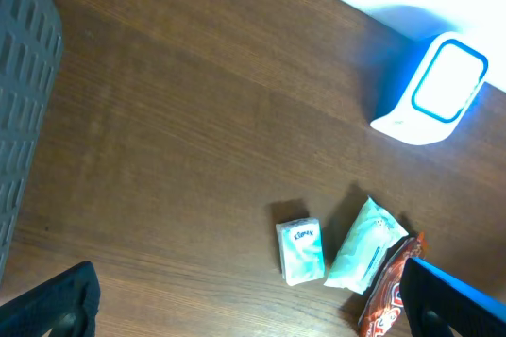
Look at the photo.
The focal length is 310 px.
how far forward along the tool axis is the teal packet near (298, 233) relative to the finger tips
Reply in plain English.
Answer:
The approach depth from the fingertips to the teal packet near (298, 233) is about 23.5 cm.
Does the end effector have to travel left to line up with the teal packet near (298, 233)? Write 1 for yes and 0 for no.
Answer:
0
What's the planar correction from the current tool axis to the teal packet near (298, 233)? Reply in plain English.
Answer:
Aligning the claw with the teal packet near (298, 233) in the gripper's frame takes 5.7 cm to the right and 16.6 cm down.
